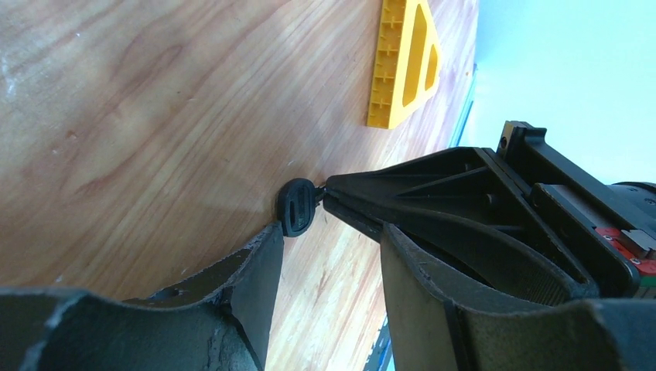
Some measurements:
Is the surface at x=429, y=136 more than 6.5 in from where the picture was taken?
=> Yep
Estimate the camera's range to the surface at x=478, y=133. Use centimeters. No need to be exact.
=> 78 cm
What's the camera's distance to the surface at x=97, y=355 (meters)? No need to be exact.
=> 0.04 m
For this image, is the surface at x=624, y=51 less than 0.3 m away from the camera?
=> Nope
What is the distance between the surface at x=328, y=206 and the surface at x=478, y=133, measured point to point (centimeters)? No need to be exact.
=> 71 cm
